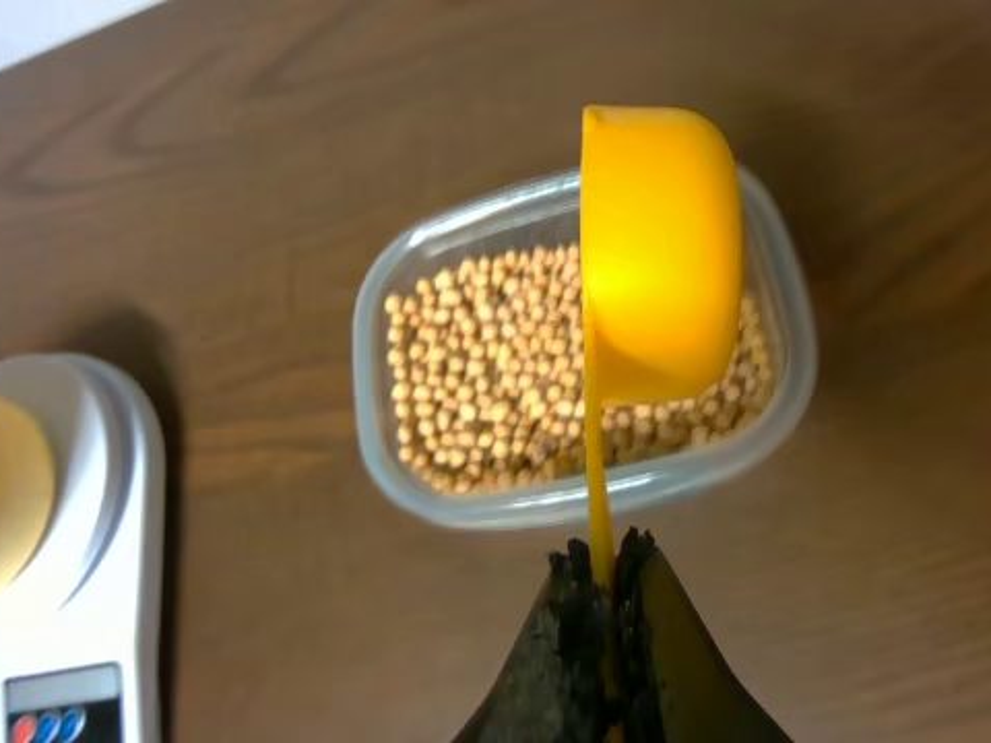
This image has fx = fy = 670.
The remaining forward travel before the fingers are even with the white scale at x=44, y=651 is 15.3 centimetres.
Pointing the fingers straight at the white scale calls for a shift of 25.5 centimetres to the left and 17.7 centimetres down.
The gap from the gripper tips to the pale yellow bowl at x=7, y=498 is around 31.0 centimetres.
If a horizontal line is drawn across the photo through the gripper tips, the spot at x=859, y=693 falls below it.
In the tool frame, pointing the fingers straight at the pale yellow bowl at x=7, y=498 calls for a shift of 24.8 centimetres to the left and 9.6 centimetres down.
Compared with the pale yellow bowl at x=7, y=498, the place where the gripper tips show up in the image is lower.
